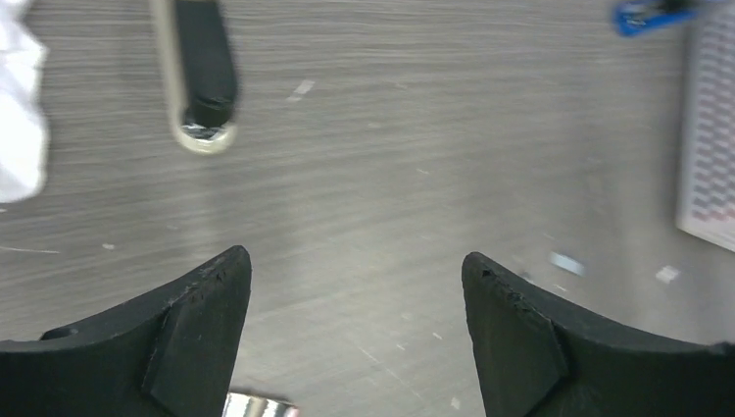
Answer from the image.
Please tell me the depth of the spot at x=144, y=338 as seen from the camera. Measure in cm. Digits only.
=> 7.6
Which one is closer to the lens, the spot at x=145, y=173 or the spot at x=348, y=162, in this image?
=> spot at x=145, y=173
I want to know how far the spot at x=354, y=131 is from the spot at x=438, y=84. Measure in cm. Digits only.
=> 9.0
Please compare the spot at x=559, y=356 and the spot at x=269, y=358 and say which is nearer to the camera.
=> spot at x=559, y=356
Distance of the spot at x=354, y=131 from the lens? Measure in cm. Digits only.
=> 31.7
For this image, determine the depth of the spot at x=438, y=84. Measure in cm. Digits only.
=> 35.3
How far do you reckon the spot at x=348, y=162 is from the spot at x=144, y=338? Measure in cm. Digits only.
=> 24.5
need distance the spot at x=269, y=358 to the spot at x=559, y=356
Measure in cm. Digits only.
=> 23.7
